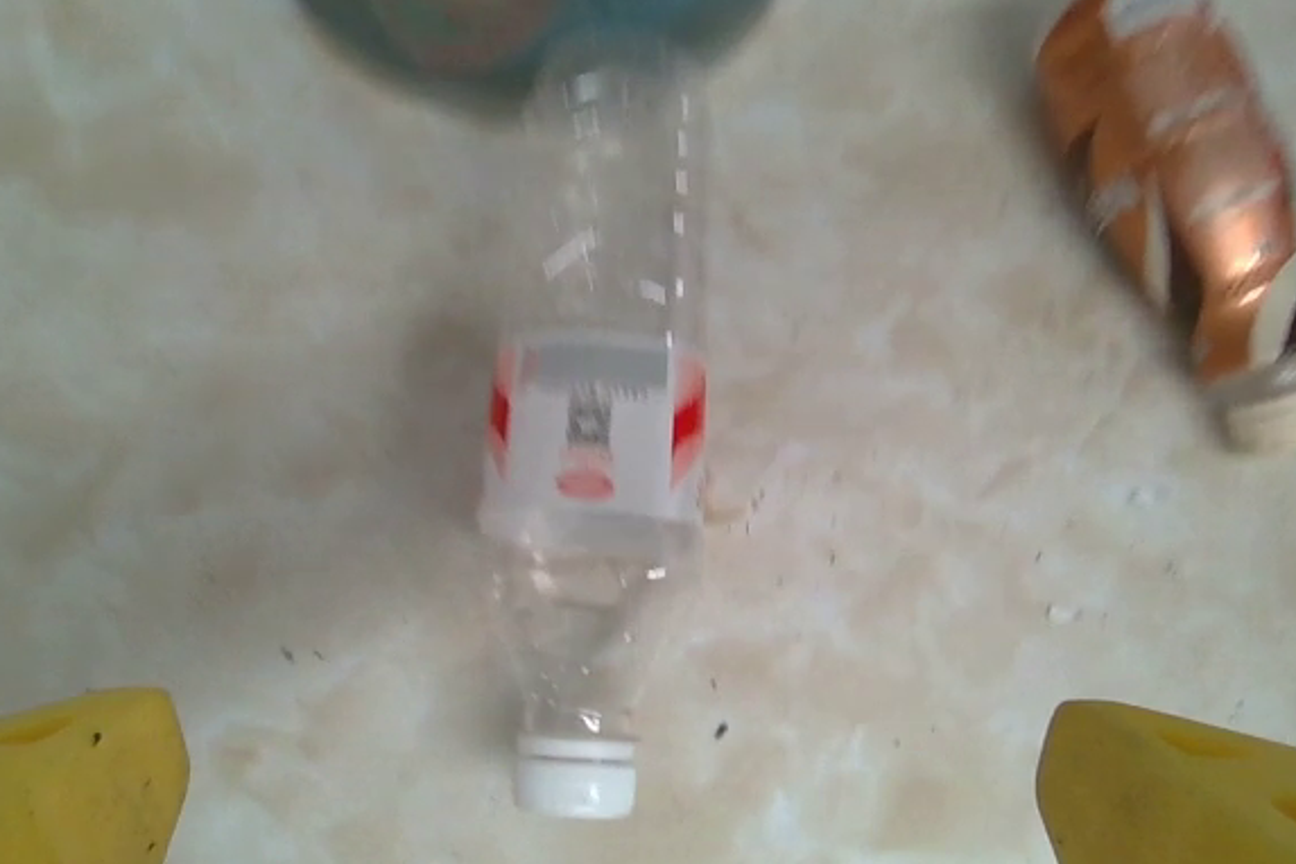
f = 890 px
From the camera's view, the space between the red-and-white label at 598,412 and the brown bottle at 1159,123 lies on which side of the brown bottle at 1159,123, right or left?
Left.

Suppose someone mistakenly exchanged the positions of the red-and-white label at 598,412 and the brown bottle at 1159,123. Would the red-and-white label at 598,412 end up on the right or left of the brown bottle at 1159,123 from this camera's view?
Right.

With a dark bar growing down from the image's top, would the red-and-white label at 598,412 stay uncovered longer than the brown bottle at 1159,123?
Yes.

